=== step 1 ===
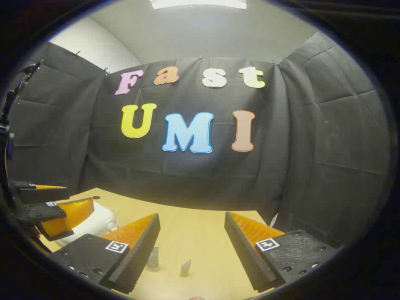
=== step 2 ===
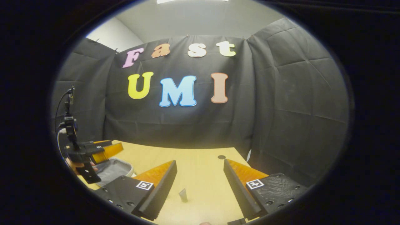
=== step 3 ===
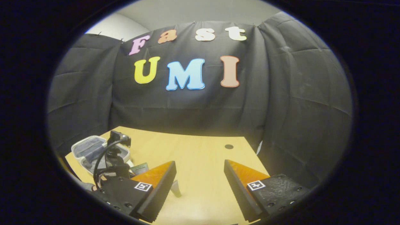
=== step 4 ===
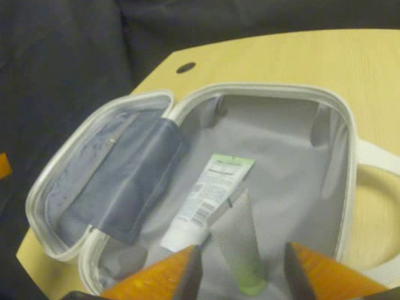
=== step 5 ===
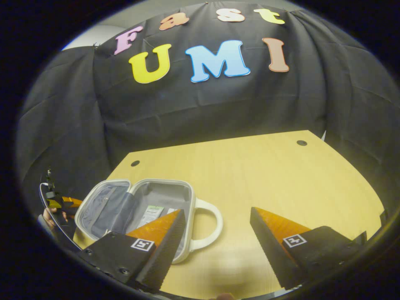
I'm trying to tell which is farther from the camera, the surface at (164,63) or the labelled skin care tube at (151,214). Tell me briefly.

The surface at (164,63), by depth.

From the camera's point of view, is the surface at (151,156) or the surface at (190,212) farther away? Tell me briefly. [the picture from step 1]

Probably the surface at (151,156).

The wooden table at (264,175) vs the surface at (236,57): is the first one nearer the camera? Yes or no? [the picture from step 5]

Yes.

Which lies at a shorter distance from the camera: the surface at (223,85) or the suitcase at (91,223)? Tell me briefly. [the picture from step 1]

The nearer one is the suitcase at (91,223).

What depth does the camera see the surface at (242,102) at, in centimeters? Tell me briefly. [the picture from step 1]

Roughly 83.6 cm.

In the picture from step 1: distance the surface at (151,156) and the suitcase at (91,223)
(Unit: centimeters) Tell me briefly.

They're about 68.9 cm apart.

